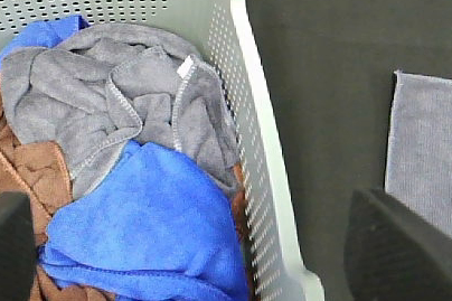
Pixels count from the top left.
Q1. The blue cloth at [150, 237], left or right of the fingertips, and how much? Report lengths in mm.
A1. Left 26 mm

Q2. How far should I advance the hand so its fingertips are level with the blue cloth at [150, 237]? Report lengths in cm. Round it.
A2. 25 cm

